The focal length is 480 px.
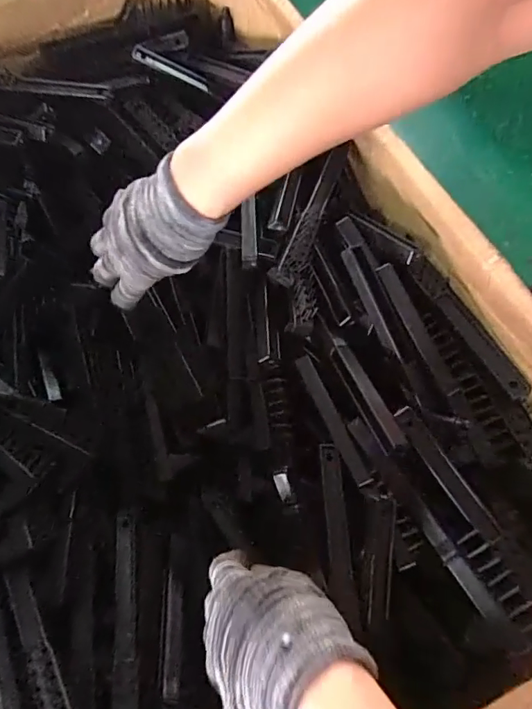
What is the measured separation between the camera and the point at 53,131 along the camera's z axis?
1.515 ft

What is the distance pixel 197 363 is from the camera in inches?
17.68

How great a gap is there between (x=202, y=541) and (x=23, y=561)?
14.2 centimetres

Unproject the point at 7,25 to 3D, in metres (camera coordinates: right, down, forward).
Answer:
(-0.272, -0.347, 0.492)

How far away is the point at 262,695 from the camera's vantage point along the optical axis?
231 mm

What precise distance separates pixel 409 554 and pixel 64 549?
271 mm

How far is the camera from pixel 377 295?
0.411 meters

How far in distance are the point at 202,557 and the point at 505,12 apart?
0.414 meters

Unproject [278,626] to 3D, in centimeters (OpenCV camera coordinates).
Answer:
(0.6, 13.5, 24.1)

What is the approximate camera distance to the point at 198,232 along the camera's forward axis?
340mm

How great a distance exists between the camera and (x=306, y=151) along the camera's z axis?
30.4 cm

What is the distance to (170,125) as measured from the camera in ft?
1.609

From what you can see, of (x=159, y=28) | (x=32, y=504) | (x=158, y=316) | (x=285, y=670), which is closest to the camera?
(x=285, y=670)

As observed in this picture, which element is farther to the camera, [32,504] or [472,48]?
[32,504]

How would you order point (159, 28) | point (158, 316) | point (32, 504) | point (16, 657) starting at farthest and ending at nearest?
point (159, 28) → point (158, 316) → point (32, 504) → point (16, 657)

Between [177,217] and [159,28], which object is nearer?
[177,217]

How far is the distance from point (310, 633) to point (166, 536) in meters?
0.210

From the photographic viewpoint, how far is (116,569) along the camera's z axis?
0.393 metres

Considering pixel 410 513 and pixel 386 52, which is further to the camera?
pixel 410 513

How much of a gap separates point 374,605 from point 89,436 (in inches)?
10.70

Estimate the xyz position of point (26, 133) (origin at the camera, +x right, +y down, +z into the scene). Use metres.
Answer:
(-0.233, -0.214, 0.454)

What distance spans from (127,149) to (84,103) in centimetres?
6.0

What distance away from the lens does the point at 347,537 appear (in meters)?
0.373
